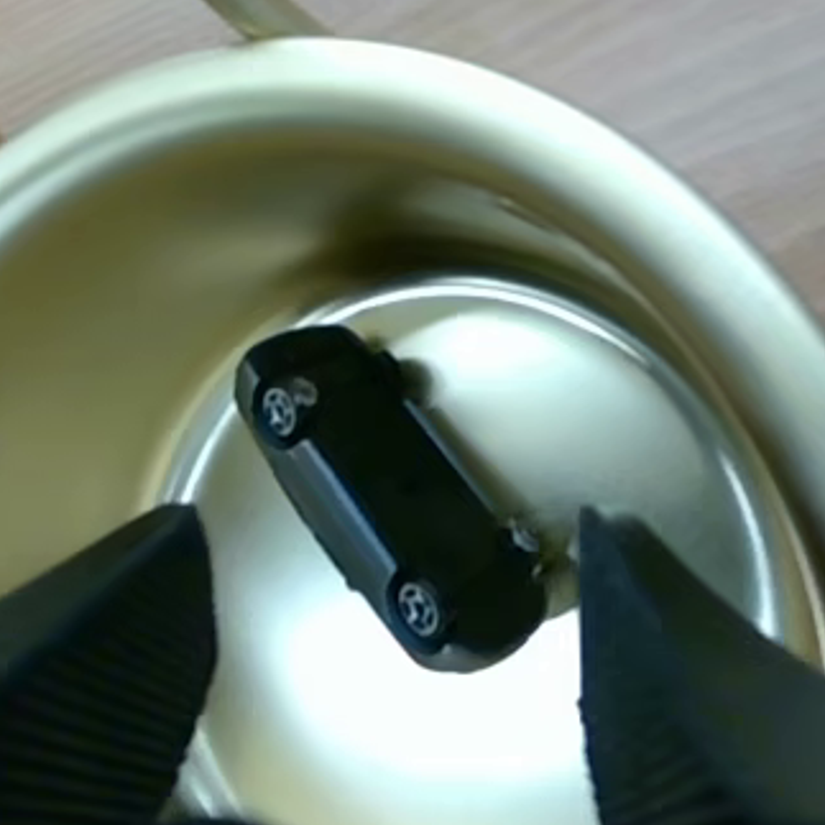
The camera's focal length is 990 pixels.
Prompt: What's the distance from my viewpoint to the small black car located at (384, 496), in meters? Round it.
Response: The small black car located at (384, 496) sits about 0.15 m away.

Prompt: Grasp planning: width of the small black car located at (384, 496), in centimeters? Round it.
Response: The small black car located at (384, 496): about 3 cm.

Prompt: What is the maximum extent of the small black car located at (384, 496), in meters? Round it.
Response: It measures roughly 0.06 m.

